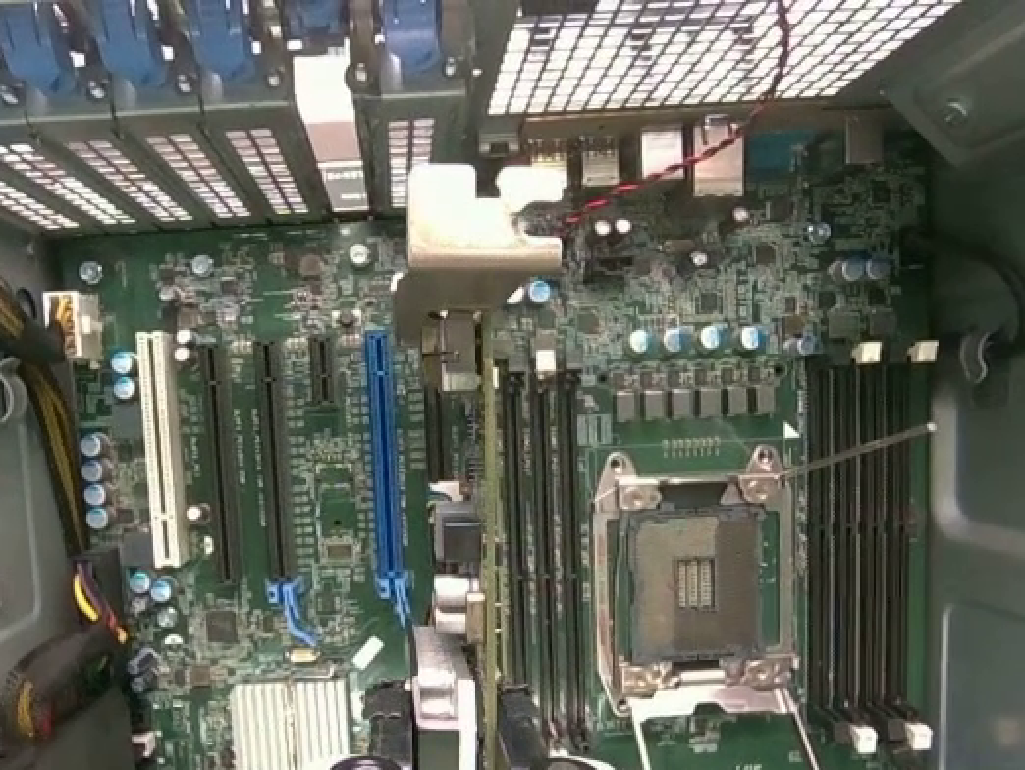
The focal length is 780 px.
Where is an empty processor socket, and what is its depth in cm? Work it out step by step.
Pixel: (694, 580)
Endpoints: (690, 476), (695, 707)
Size in pixels = sqrt((695 - 690)^2 + (707 - 476)^2) = 231 px
Actual size ≈ 8.7 cm
Depth = focal length * actual size / size in pixels = 780 * 8.7 / 231 = 29.4 cm
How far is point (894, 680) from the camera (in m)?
0.294
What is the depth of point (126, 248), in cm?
28.5
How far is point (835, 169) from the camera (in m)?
0.268
